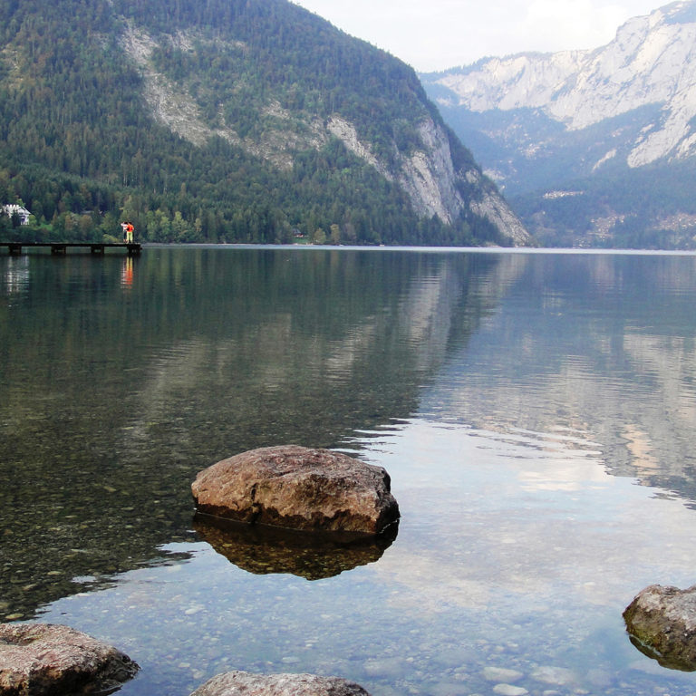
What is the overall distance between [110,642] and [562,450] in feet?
35.1

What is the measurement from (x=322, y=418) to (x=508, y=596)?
9657mm

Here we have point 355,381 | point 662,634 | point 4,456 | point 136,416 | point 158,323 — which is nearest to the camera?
point 662,634

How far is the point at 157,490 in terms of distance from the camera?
45.9ft

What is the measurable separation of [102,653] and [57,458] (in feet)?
26.7

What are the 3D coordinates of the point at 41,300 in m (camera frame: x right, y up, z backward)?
(-15.96, 2.48, -47.31)

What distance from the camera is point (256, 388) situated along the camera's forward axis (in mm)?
23031

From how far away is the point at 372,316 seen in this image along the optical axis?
1709 inches

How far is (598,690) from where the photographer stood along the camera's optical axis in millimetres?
8406

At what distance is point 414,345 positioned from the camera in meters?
32.9

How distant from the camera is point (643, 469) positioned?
16266mm

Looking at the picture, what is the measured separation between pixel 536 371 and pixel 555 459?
1123 cm

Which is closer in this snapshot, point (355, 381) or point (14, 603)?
point (14, 603)

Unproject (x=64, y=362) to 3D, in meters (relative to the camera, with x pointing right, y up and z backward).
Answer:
(-8.29, -0.41, -26.61)

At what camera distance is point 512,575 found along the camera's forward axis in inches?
432

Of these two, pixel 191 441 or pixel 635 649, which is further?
pixel 191 441

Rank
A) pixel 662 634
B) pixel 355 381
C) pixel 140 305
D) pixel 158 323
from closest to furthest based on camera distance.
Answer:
1. pixel 662 634
2. pixel 355 381
3. pixel 158 323
4. pixel 140 305

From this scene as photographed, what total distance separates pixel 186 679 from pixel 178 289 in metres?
51.2

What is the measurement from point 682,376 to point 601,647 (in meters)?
20.0

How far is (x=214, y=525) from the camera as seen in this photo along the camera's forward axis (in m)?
12.6

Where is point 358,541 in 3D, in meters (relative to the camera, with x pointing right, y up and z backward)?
(0.14, -2.59, -12.20)

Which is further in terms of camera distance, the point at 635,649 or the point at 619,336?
the point at 619,336

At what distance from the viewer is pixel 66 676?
25.5 feet
